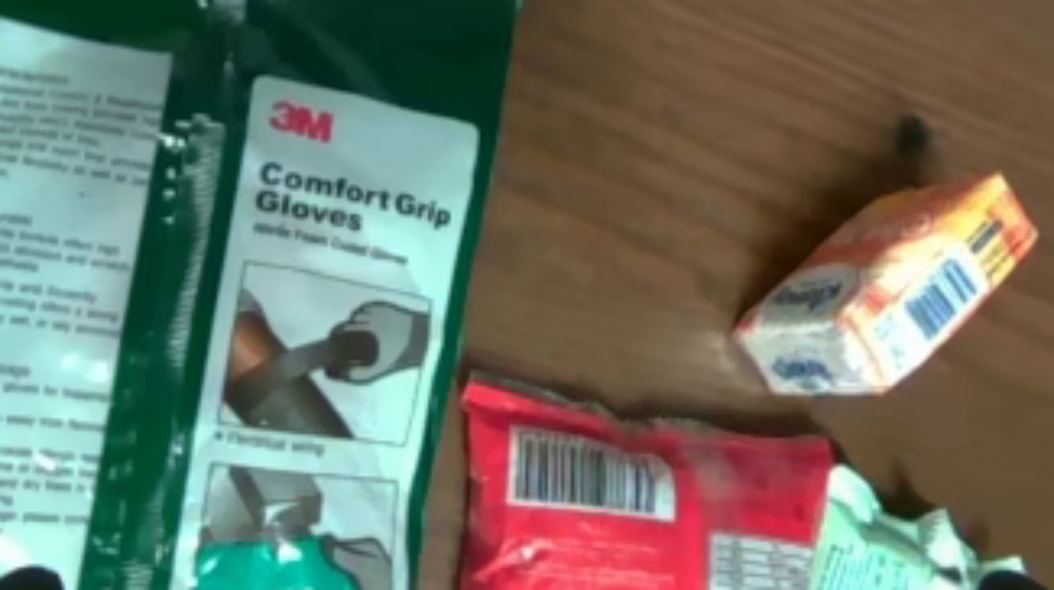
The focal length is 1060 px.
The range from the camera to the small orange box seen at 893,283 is 27.7cm.
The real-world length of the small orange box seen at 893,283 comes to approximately 8.6cm.
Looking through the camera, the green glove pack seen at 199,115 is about 25.4cm away.
